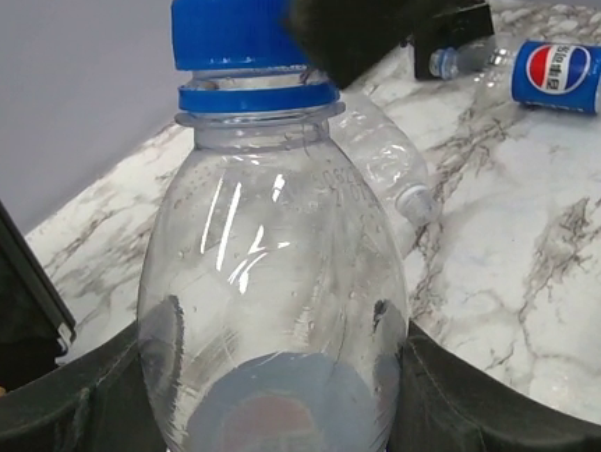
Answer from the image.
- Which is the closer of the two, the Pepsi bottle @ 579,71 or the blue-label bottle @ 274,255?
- The blue-label bottle.
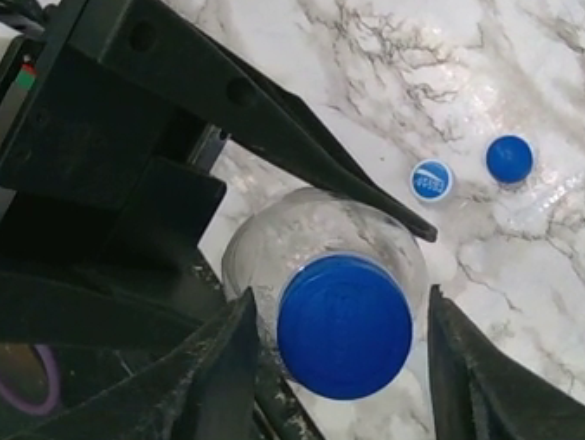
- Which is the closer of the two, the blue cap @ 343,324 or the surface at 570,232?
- The blue cap @ 343,324.
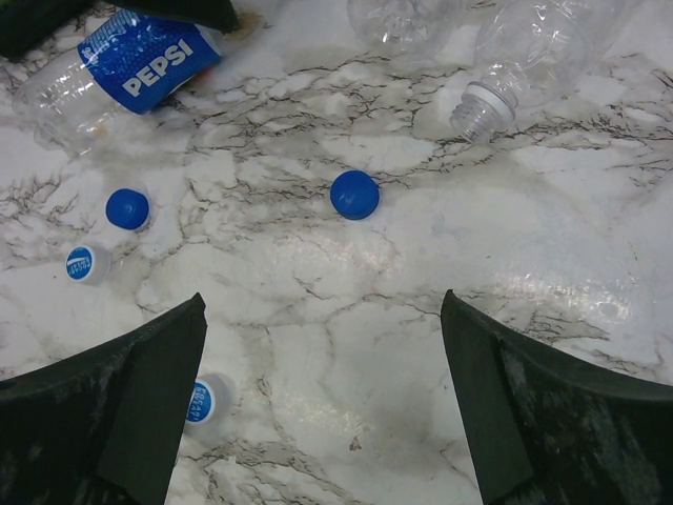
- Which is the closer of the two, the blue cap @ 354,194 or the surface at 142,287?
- The blue cap @ 354,194.
